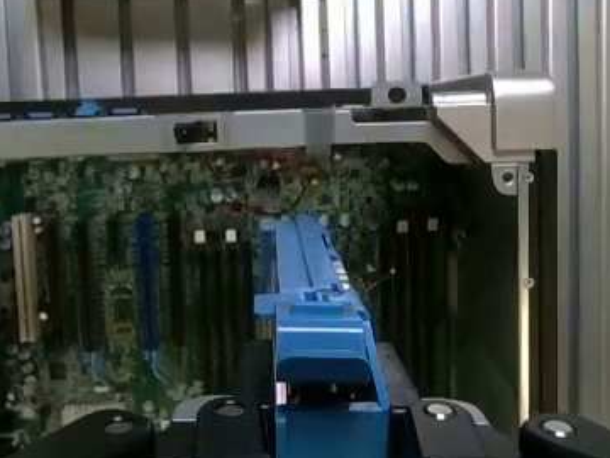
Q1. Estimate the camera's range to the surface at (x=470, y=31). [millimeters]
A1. About 474 millimeters

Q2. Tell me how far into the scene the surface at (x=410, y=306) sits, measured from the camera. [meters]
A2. About 0.481 meters

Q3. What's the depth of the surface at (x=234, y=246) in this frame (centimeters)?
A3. About 46.0 centimeters

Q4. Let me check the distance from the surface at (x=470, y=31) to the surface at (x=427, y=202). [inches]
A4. About 5.0 inches

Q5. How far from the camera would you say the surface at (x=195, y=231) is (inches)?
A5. About 18.1 inches

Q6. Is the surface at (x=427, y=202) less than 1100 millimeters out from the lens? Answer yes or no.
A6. Yes

